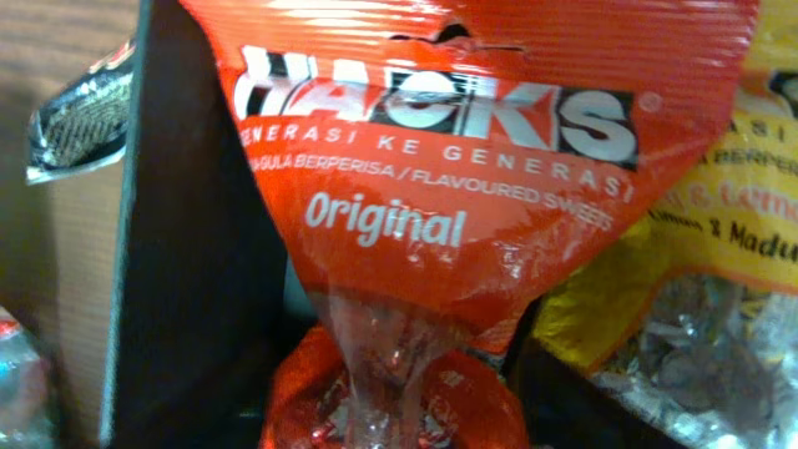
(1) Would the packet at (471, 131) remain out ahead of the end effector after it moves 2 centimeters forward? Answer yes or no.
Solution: No.
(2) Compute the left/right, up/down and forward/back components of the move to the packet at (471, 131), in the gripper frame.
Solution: Right 1.5 centimeters, up 5.4 centimeters and forward 0.9 centimeters.
